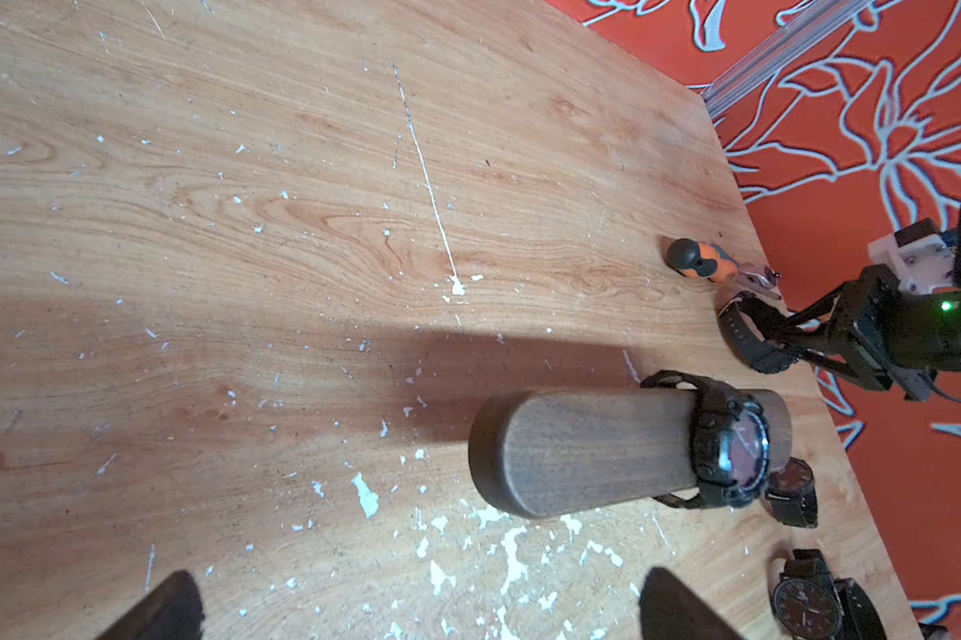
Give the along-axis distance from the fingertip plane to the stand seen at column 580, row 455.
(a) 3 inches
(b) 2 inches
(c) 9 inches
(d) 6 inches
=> (a) 3 inches
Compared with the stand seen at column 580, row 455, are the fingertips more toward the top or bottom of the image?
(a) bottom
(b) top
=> (a) bottom
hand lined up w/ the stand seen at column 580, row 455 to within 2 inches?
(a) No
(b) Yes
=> (a) No
